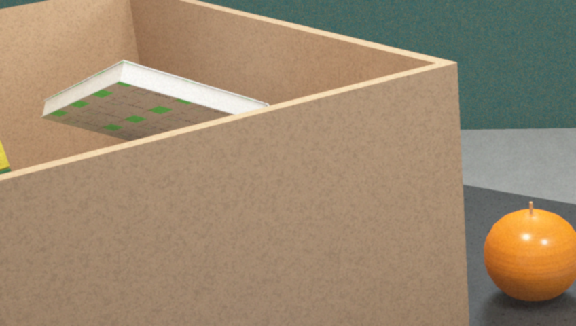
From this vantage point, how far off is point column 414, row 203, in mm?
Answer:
703 mm
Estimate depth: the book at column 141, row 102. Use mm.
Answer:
854 mm
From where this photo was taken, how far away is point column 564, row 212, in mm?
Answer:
983 mm
